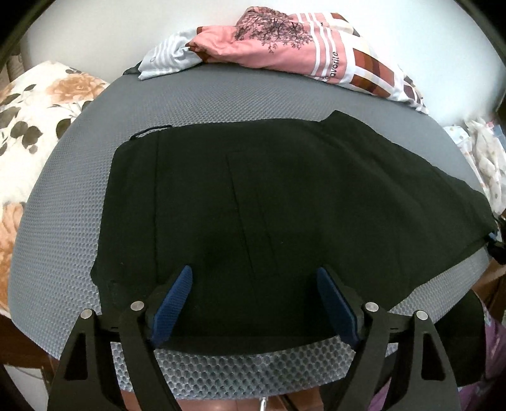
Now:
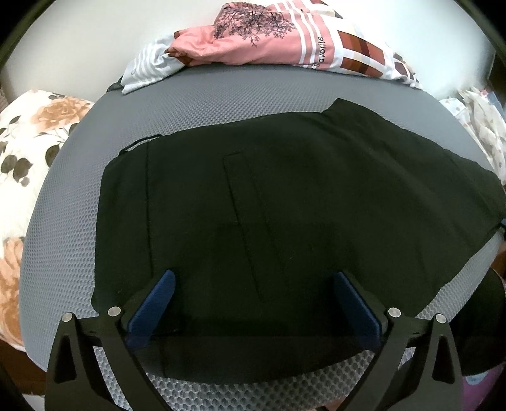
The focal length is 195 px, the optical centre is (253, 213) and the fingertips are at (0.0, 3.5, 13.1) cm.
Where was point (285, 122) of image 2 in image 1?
[285, 127]
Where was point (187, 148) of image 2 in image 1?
[197, 139]
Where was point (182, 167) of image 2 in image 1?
[190, 156]
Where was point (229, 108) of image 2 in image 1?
[239, 108]
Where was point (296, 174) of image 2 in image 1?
[291, 175]
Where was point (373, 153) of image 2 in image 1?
[362, 162]
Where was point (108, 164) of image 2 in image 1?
[119, 147]
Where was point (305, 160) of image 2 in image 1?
[301, 163]
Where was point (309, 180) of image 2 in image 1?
[302, 181]
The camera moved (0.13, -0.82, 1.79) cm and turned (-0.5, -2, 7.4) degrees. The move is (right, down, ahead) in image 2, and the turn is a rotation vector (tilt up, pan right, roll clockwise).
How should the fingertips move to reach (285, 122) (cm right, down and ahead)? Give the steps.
Match in image 1: (285, 127)
Lens distortion: small
Corrected for the turn = (285, 127) rotated by (0.5, 2, -7.4) degrees = (281, 121)
Parallax in x = 281 - 285 = -4 px, too small to triangulate
Depth ≈ 18.3 cm
Right of the camera ≈ 3.3 cm
Down from the camera ≈ -9.3 cm
Offset = (right, down, depth) - fingertips = (3.3, -9.3, 18.3) - (0.0, 3.5, 13.1) = (3.3, -12.8, 5.2) cm
Between the fingers? no
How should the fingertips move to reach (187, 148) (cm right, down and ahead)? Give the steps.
Match in image 1: (197, 139)
Lens distortion: small
Corrected for the turn = (197, 139) rotated by (0.5, 2, -7.4) degrees = (195, 145)
Parallax in x = 195 - 187 = 8 px, too small to triangulate
Depth ≈ 16.8 cm
Right of the camera ≈ -6.2 cm
Down from the camera ≈ -6.1 cm
Offset = (right, down, depth) - fingertips = (-6.2, -6.1, 16.8) - (0.0, 3.5, 13.1) = (-6.2, -9.6, 3.7) cm
Between the fingers? no
